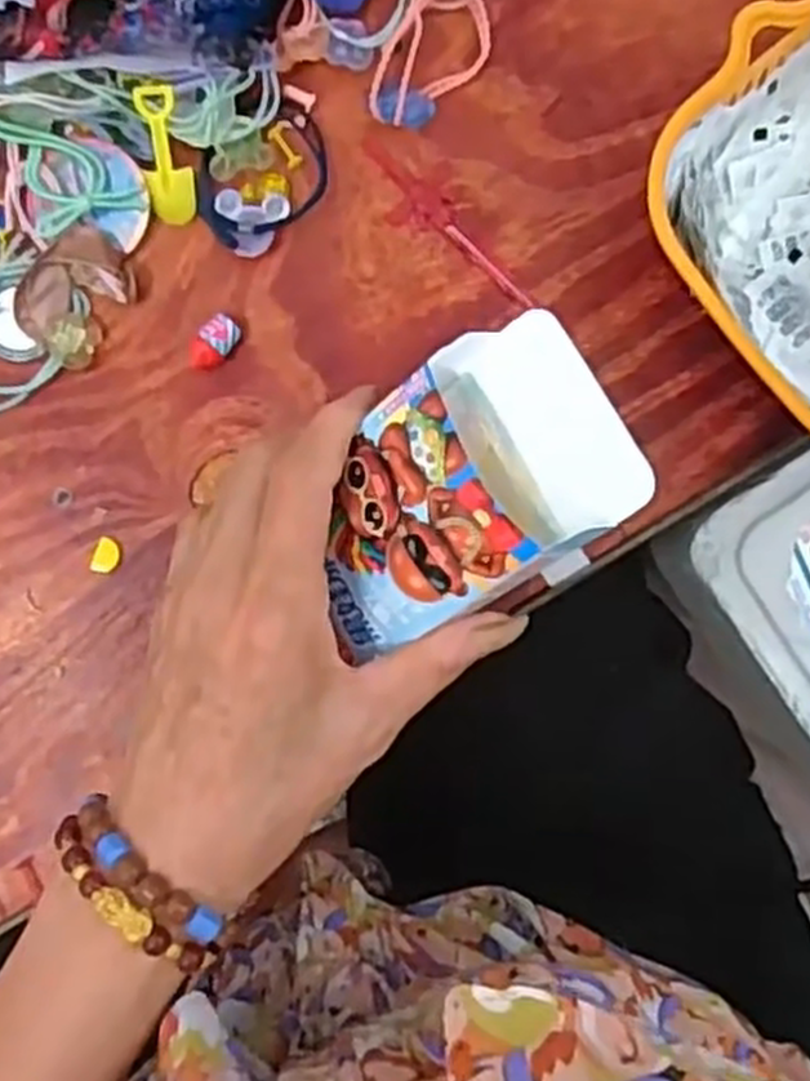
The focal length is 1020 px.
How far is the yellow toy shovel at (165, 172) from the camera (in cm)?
37.0
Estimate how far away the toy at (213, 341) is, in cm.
37.4
